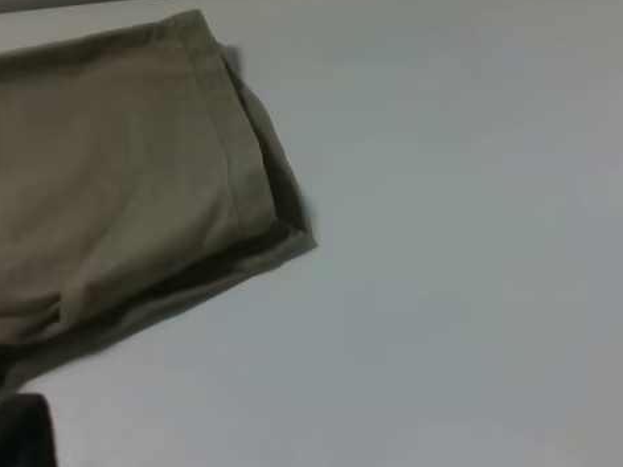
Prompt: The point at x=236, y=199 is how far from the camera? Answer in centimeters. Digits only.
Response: 54.2

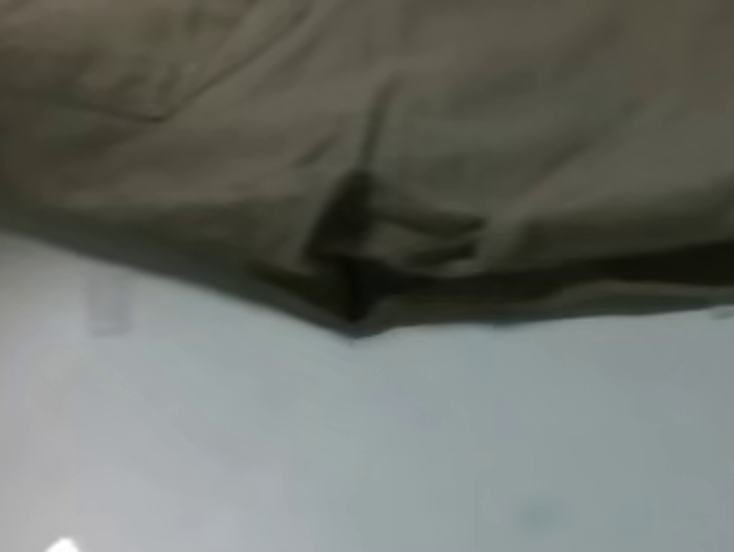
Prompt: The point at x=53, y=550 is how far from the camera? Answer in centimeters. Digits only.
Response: 43.7

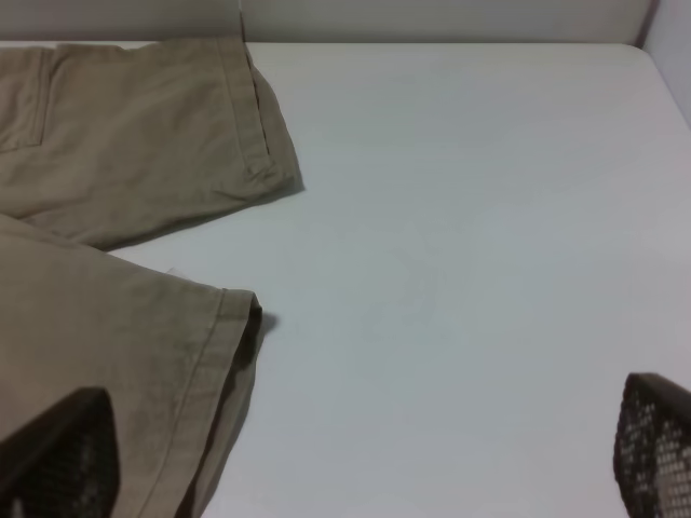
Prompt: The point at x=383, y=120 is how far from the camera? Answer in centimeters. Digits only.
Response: 60.0

